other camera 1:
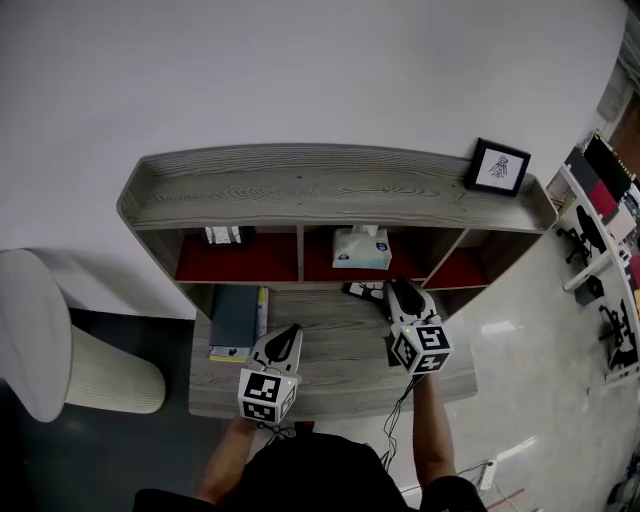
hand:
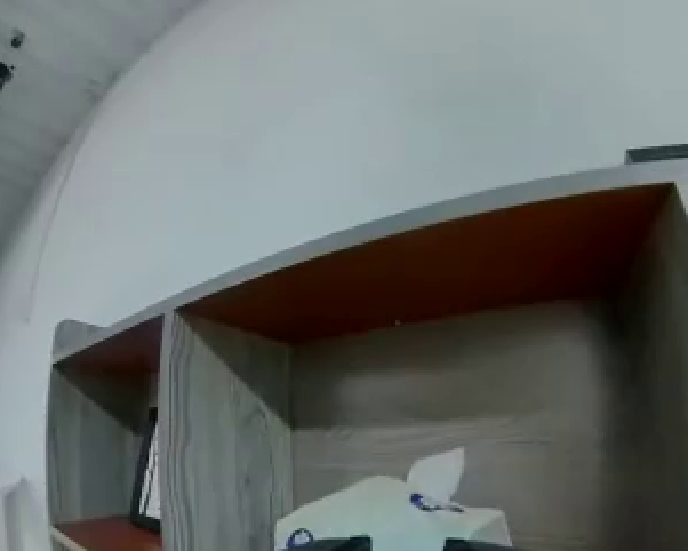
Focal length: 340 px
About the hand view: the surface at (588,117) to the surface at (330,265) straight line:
11.2 in
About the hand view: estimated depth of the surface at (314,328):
11.6 in
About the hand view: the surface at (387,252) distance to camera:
7.2 in
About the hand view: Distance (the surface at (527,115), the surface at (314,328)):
11.2 in
